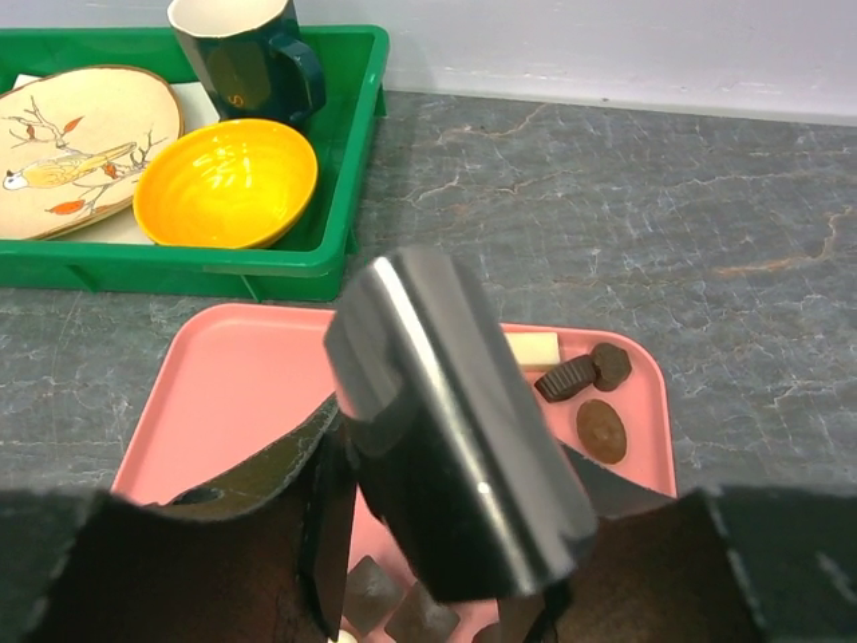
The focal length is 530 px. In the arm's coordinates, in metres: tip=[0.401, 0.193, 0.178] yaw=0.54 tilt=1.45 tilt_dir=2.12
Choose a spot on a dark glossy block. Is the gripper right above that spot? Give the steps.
Dark glossy block: pixel (450, 427)
Spot straight below the gripper: (442, 523)
Offset right in the image ≈ 0.010 m
Offset up in the image ≈ -0.040 m (as if seen from straight overhead; perspective puts the point's pixel above the landing spot)
Image right, in the arm's axes = (cos(yaw), sin(yaw)) = (cos(0.54), sin(0.54)) = (0.858, 0.514)
Image up, in the arm's axes = (-sin(yaw), cos(yaw)) = (-0.514, 0.858)
Move = offset right × image right + offset up × image up = 0.010 × (0.858, 0.514) + (-0.040) × (-0.514, 0.858) = (0.029, -0.029) m
New position = tip + move = (0.401, 0.193) + (0.029, -0.029) = (0.430, 0.164) m
Length of the move = √(0.029² + (-0.029)²) = 0.041 m
Lined up (within 0.02 m)? 0.041 ≥ 0.02, so no
